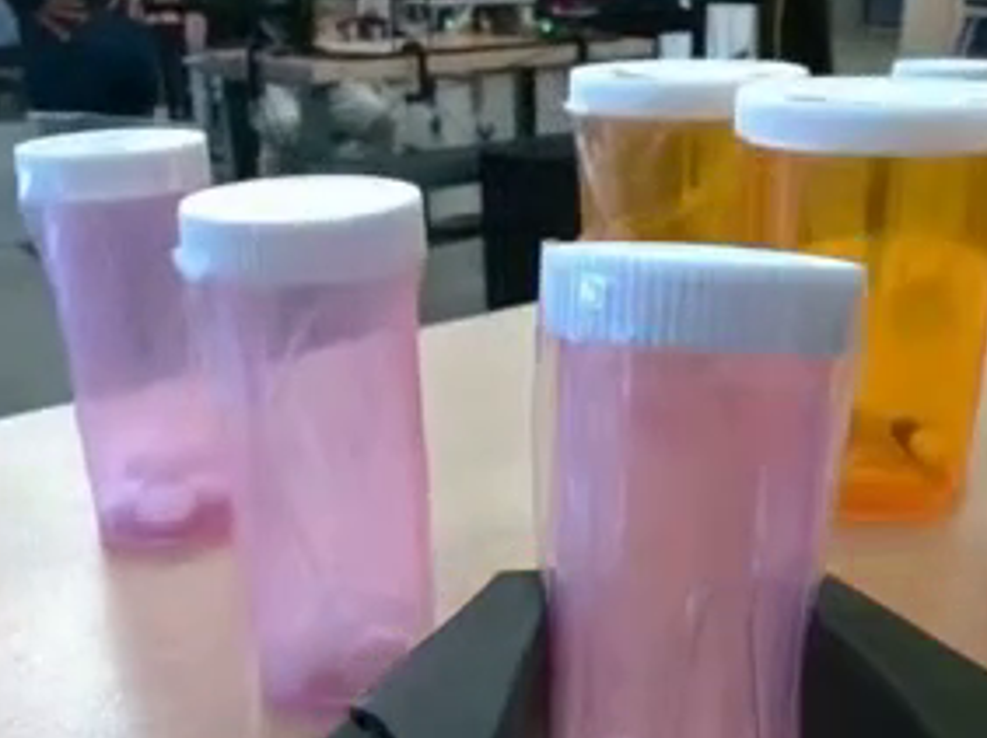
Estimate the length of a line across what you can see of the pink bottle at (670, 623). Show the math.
Physical size ≈ 2.2 cm
Endpoints: (549, 621), (805, 627)
Apparent size = √((805 − 549)² + (627 − 621)²) = 256 px
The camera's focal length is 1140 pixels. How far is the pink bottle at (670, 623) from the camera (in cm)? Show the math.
Depth = focal length × physical size ÷ apparent size = 1140 × 2.2 ÷ 256 = 9.8 cm
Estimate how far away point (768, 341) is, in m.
0.09
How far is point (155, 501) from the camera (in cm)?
18.0
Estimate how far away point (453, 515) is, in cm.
19.0
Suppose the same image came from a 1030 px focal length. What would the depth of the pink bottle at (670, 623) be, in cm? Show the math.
Depth = focal length × physical size ÷ apparent size = 1030 × 2.2 ÷ 256 = 8.9 cm
